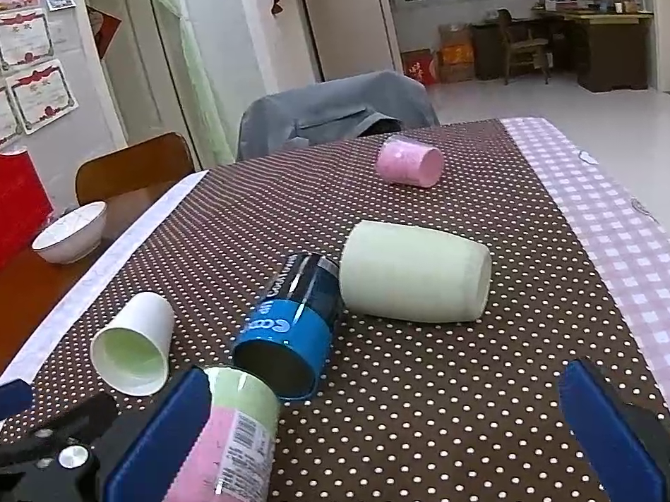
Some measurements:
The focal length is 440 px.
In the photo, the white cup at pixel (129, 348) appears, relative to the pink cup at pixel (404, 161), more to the left.
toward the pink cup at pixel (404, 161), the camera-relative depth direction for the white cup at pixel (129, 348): farther
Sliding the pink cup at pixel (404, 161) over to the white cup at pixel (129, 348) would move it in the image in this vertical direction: down.
